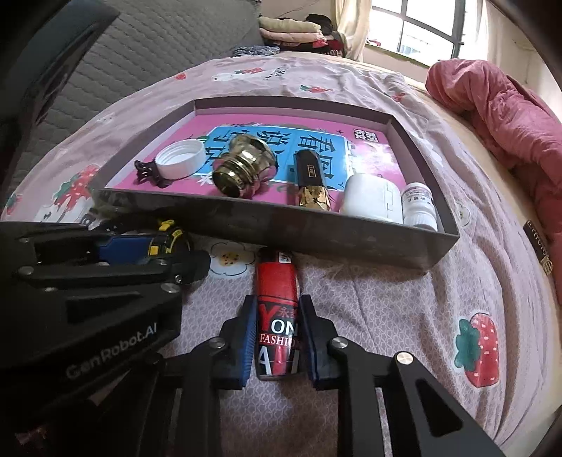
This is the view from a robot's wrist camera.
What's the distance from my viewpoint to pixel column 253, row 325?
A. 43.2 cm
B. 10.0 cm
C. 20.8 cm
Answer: B
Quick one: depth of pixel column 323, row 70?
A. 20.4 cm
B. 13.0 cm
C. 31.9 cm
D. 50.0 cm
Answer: D
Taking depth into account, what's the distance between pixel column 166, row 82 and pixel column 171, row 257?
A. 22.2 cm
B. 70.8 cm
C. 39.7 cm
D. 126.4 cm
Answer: B
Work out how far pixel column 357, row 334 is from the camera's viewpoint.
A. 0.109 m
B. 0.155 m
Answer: A
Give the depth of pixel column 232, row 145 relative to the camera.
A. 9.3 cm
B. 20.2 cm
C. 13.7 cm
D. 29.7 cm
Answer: C
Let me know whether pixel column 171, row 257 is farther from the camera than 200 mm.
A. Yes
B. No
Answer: B
